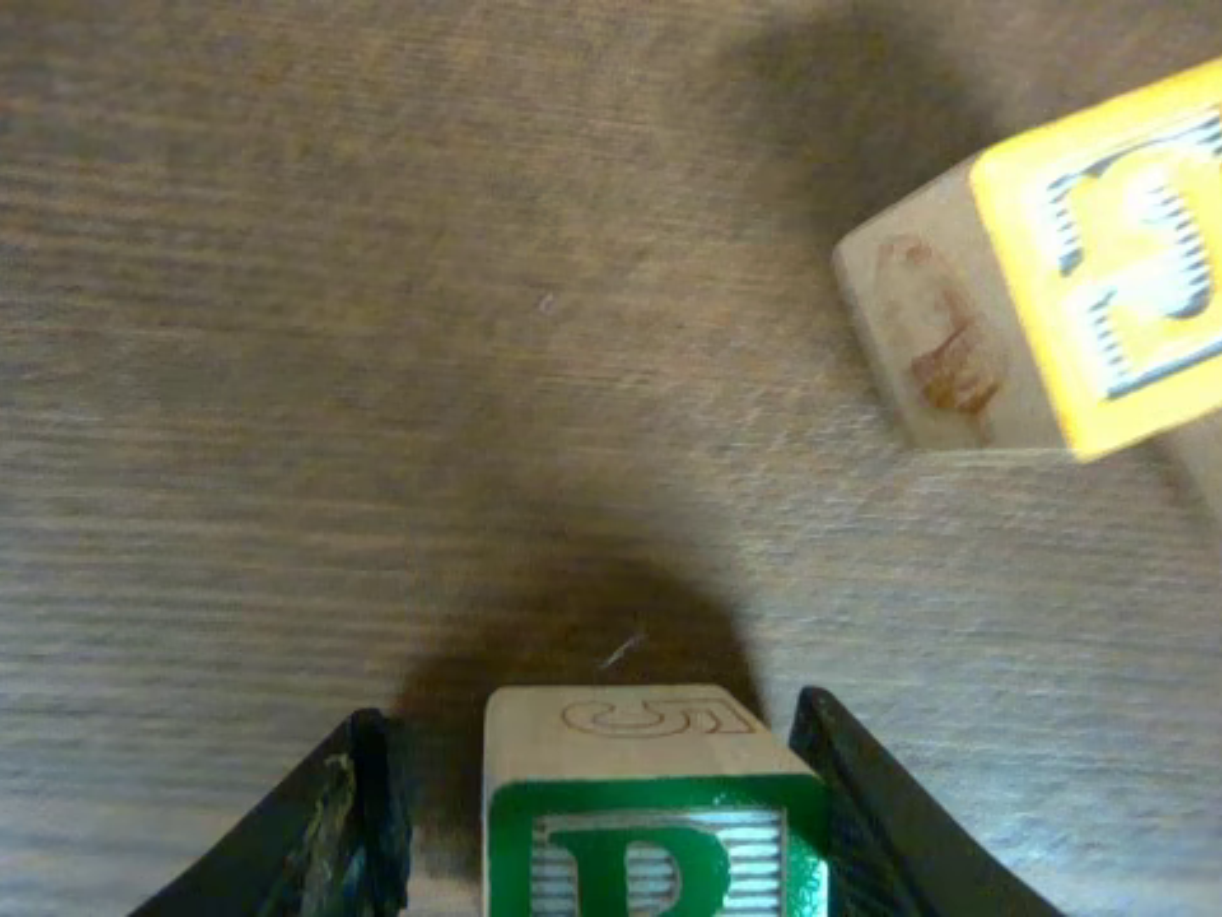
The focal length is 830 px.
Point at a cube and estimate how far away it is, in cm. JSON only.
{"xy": [1090, 284], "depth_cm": 7.7}
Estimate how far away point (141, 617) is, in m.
0.098
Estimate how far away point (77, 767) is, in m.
0.097
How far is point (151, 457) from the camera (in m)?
0.098
